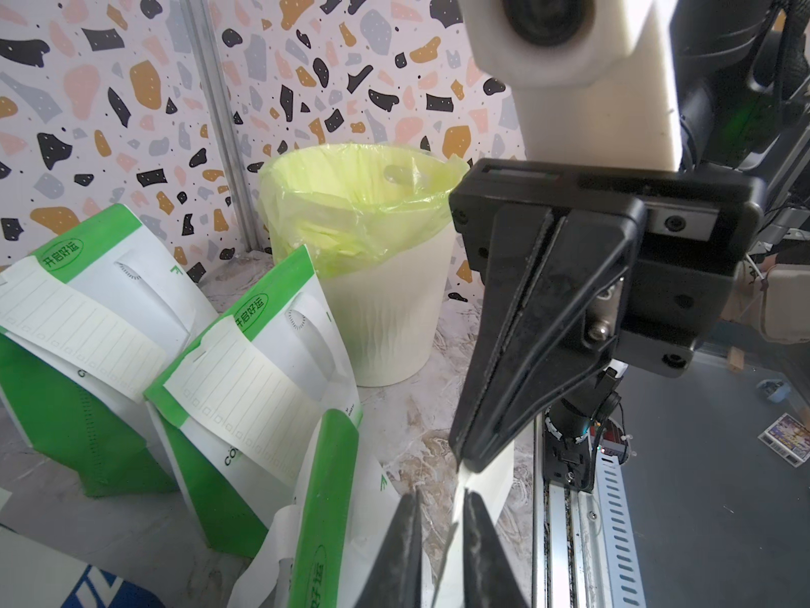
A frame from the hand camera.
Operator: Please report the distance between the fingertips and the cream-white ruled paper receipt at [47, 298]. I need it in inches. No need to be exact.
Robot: That's about 16 inches.
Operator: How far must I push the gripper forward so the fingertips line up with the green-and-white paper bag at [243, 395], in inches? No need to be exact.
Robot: About 6 inches.
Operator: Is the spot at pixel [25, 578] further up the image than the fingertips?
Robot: No.
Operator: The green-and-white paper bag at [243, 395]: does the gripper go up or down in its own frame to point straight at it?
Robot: Go down.
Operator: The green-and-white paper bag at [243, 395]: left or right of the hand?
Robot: From what I can see, left.
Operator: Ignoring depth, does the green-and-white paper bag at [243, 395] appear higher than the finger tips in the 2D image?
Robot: Yes.
